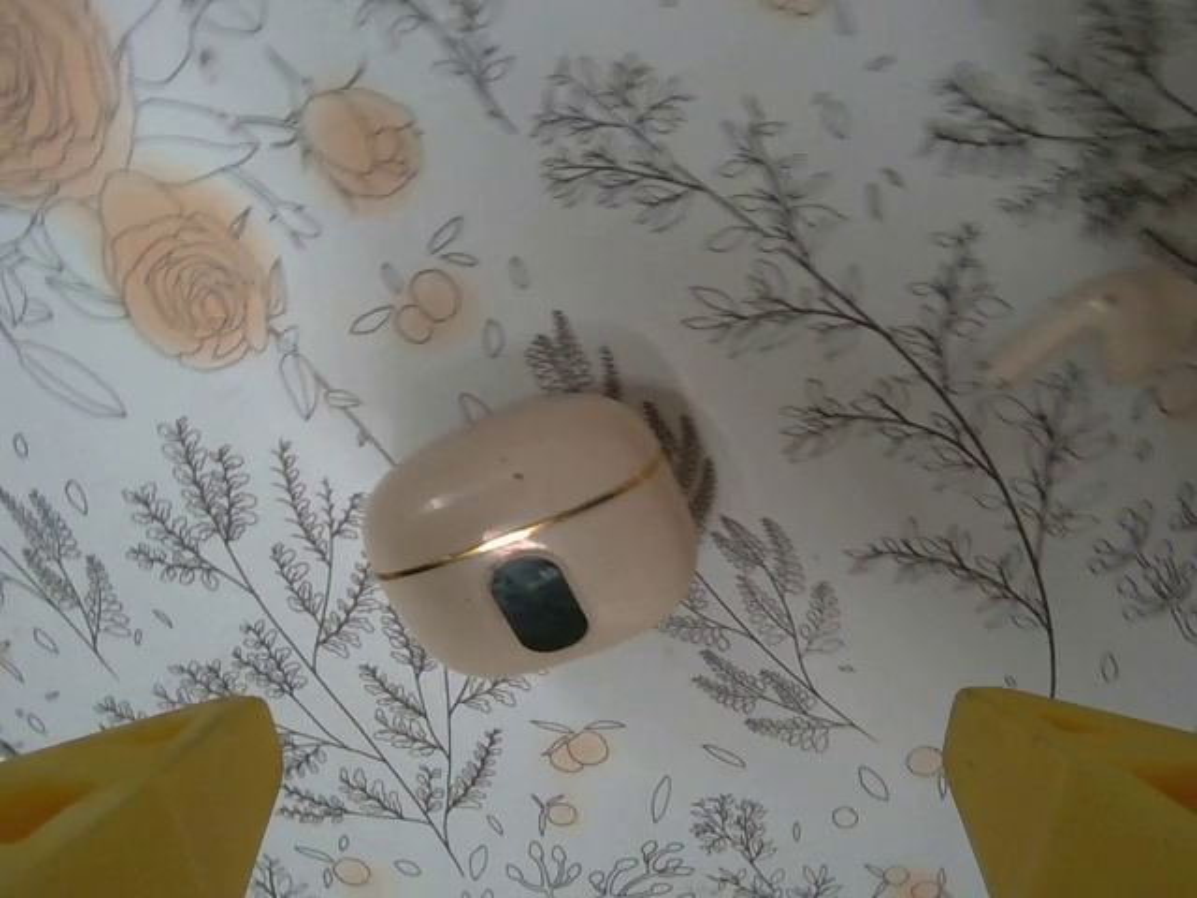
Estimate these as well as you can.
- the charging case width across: 5.1 centimetres
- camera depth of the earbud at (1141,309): 12.2 centimetres
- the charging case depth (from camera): 11.3 centimetres
